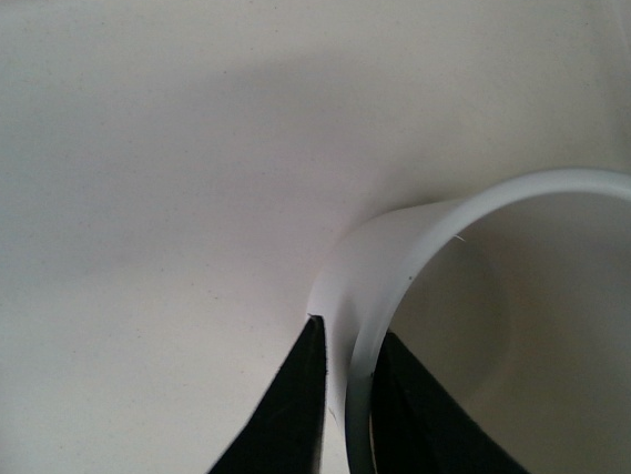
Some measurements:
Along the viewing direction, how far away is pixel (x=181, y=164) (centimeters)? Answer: 15.5
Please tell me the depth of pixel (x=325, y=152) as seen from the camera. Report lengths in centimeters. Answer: 16.3
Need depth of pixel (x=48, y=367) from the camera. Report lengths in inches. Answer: 5.7
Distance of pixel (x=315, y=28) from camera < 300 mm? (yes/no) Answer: Yes
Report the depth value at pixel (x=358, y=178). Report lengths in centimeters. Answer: 16.5
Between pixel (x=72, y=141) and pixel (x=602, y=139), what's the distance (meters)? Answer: 0.202
